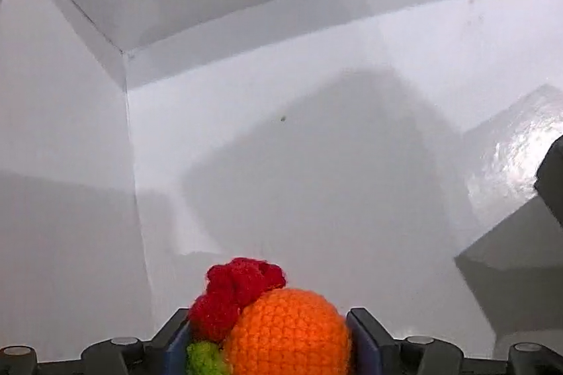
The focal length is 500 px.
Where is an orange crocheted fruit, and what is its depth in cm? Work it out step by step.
Location: (288, 343)
Opposite edges: (225, 356), (349, 356)
Apparent span = 349 - 225 = 124 px
Physical span: about 3.1 cm
Distance = focal length * physical span / apparent span = 500 * 3.1 / 124 = 12.5 cm
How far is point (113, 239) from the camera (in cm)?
18.6
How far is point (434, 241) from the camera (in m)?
0.188
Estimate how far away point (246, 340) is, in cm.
12.1
